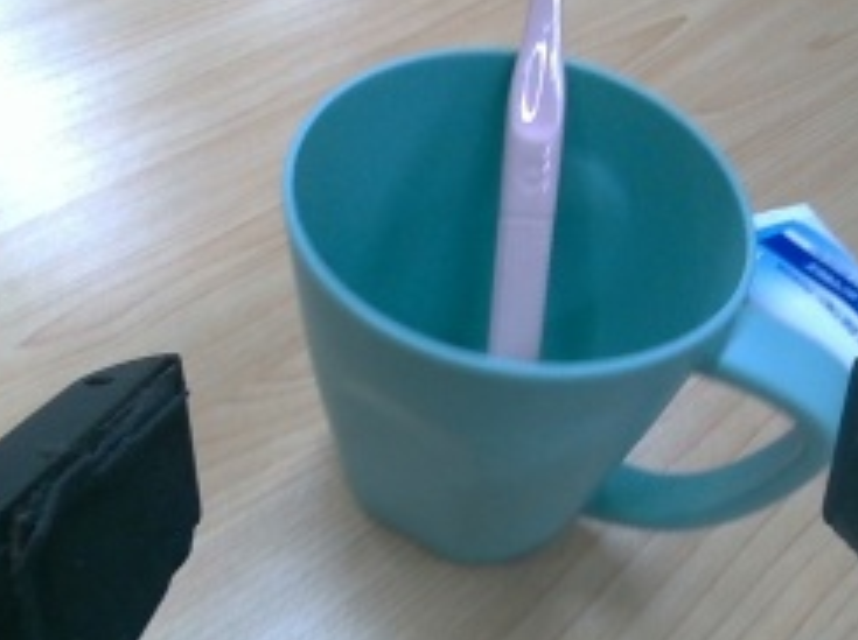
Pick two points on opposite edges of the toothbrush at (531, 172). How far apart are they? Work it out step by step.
Real size: about 1.2 cm
Endpoints: (502, 170), (558, 174)
Size in the image = sqrt((558 - 502)^2 + (174 - 170)^2) = 56 px
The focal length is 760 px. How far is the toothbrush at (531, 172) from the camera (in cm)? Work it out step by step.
Depth = focal length * real size / size in the image = 760 * 1.2 / 56 = 16.3 cm
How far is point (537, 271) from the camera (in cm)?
16.3
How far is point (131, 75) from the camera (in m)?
0.300
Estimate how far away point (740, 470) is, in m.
0.164
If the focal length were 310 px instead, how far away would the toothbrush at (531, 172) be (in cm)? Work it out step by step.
Depth = focal length * real size / size in the image = 310 * 1.2 / 56 = 6.6 cm
